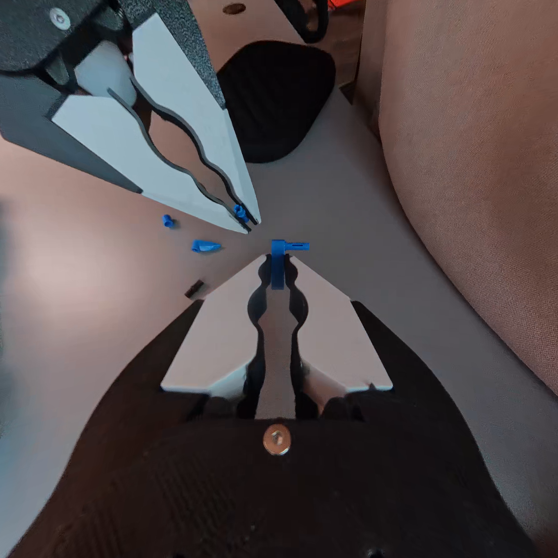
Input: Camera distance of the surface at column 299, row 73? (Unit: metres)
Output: 0.252 metres
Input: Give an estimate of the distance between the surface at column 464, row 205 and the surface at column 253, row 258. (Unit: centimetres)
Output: 15.1 centimetres
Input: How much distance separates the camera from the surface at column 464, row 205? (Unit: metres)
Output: 0.155 metres
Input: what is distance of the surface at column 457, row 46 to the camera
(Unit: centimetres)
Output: 13.3 centimetres
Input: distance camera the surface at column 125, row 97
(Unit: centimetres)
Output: 12.4 centimetres
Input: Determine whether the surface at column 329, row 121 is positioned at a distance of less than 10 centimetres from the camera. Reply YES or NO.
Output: NO
